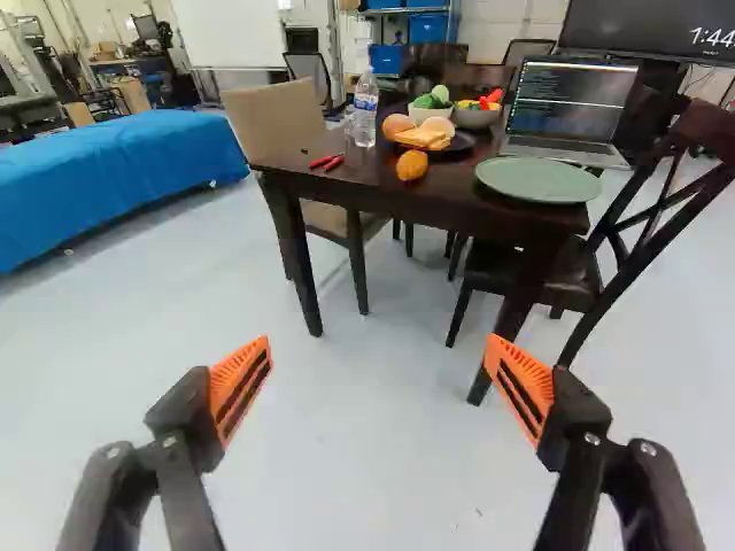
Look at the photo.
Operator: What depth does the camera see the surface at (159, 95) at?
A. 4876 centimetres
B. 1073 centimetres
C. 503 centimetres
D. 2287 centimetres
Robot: C. 503 centimetres
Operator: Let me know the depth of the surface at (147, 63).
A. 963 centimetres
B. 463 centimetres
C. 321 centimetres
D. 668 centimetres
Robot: B. 463 centimetres
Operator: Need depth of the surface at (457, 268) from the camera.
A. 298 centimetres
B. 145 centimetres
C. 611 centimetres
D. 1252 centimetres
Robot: B. 145 centimetres
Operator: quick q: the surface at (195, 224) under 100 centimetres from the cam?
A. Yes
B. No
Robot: B. No
